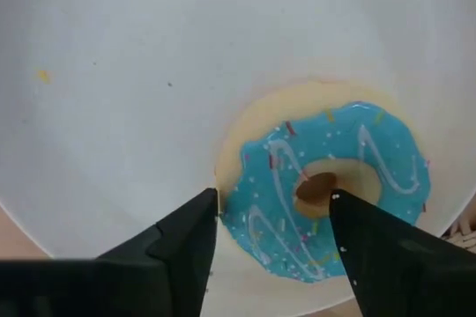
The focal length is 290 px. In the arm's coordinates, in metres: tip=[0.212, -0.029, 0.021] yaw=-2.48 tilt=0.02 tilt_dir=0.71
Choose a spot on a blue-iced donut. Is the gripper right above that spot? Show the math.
Blue-iced donut: at (327, 198)
Where the gripper would land: (279, 205)
Offset right in the image ~ 0.017 m
Offset up in the image ~ 0.003 m
Image right, in the arm's axes = (cos(yaw), sin(yaw)) = (cos(-2.48), sin(-2.48)) = (-0.789, -0.614)
Image up, in the arm's axes = (-sin(yaw), cos(yaw)) = (0.614, -0.789)
Move = offset right * image right + offset up * image up = 0.017 * (-0.789, -0.614) + 0.003 * (0.614, -0.789) = (-0.012, -0.013) m
Target = tip + move = (0.212, -0.029) + (-0.012, -0.013) = (0.200, -0.042) m
Length of the move = sqrt((-0.012)**2 + (-0.013)**2) = 0.018 m
Lined up (within 0.02 m)? 0.018 < 0.02, so yes
